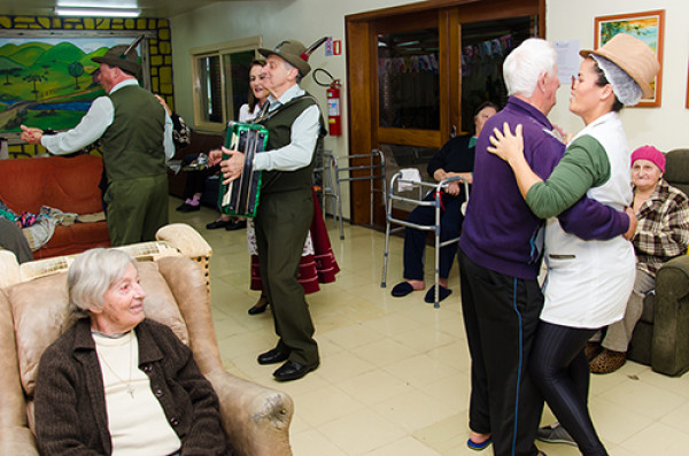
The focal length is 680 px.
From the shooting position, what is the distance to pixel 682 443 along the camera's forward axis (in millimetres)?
2666

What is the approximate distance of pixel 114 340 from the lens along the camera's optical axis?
1952mm

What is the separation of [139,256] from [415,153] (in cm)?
415

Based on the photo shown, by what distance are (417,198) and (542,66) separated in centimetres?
411

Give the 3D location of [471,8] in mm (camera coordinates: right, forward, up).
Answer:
(1012, 5395, 1749)

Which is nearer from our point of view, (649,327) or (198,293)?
(198,293)

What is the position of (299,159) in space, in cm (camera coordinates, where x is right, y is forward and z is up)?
(-21, 319, 32)

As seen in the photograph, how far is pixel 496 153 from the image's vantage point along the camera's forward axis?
218 centimetres

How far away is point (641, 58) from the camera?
207cm

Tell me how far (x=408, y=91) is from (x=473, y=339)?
13.3ft

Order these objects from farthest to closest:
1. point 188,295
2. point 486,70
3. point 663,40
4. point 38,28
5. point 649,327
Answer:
point 38,28
point 486,70
point 663,40
point 649,327
point 188,295

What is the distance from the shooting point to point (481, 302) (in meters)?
2.34

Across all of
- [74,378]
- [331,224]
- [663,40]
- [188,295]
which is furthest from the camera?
[331,224]

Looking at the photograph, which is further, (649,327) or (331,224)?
(331,224)

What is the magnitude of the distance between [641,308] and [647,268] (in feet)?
0.69

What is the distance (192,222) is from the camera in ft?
24.3

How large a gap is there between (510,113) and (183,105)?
8.46 metres

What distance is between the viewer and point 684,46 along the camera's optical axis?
391 cm

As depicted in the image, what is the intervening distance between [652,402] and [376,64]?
14.5ft

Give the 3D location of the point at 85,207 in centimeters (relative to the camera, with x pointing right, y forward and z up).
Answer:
(-220, 575, 18)

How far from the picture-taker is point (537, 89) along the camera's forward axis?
7.18 ft

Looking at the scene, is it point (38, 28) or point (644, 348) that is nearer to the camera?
point (644, 348)

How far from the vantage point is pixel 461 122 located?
224 inches
